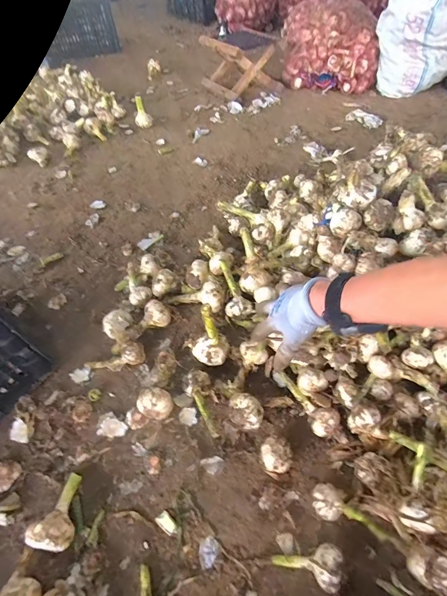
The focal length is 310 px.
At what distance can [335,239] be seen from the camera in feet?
1.840

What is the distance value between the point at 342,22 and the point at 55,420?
1.812 m

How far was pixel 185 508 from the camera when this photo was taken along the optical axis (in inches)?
17.81

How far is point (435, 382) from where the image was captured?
1.576ft

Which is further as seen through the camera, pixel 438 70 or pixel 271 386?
pixel 438 70

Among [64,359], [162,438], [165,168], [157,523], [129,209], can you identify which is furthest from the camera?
[165,168]

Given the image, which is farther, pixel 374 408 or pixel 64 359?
pixel 64 359

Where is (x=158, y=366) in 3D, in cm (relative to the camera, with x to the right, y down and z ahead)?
(-12.3, 13.0, 58.6)

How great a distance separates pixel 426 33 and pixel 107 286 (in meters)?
1.458

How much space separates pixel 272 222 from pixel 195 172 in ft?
1.470

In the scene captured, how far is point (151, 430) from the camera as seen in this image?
0.520 metres

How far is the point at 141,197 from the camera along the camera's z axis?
919mm

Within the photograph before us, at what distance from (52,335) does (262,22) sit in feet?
7.048

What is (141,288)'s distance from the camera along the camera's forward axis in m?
0.644

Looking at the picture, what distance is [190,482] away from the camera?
471 mm

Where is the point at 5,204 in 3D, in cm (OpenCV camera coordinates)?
(-64.0, -27.3, 90.4)

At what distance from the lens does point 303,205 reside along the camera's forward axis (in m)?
0.717

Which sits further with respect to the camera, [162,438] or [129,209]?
[129,209]

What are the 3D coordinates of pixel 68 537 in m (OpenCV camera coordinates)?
(-0.209, 0.323, 0.416)

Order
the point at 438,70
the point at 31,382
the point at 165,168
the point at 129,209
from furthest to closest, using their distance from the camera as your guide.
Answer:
1. the point at 438,70
2. the point at 165,168
3. the point at 129,209
4. the point at 31,382

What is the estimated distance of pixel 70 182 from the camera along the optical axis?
947 millimetres

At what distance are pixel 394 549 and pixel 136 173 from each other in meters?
1.062

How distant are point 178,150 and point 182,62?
1006mm
